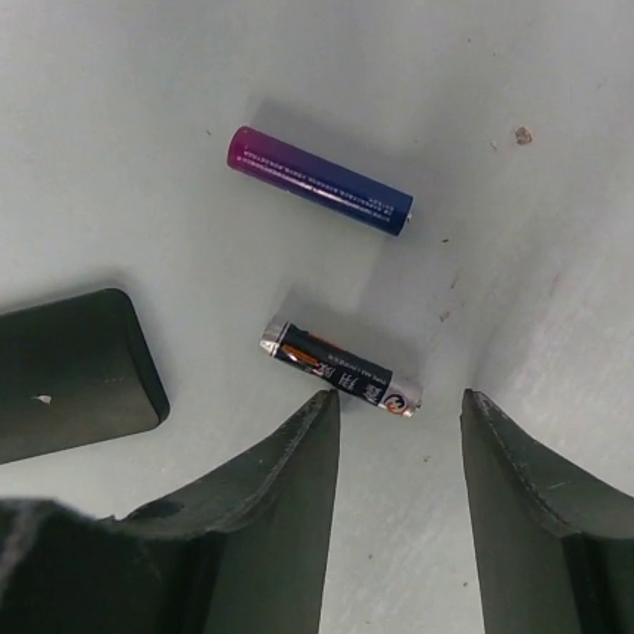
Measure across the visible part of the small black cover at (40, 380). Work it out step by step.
Physical size ≈ 3.8 cm
Edge pixels: (23, 309), (58, 451)
Apparent size = √((58 - 23)² + (451 - 309)²) = 146 px
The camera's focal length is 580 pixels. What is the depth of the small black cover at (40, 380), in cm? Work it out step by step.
Depth = focal length × physical size / apparent size = 580 × 3.8 / 146 = 15.1 cm
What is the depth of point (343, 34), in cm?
13.0
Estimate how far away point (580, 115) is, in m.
0.135
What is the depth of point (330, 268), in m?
0.144
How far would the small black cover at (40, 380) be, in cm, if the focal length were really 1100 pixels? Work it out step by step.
Depth = focal length × physical size / apparent size = 1100 × 3.8 / 146 = 28.6 cm
